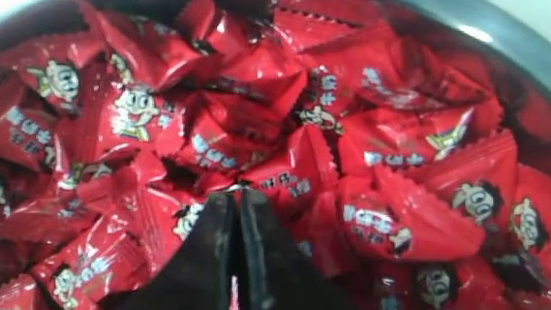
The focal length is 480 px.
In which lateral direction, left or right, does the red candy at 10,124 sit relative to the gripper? That's left.
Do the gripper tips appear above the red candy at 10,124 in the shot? No.
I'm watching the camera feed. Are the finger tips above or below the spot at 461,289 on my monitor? In the picture, the finger tips are above the spot at 461,289.
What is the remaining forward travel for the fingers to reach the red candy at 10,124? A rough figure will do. Estimated 1 in.
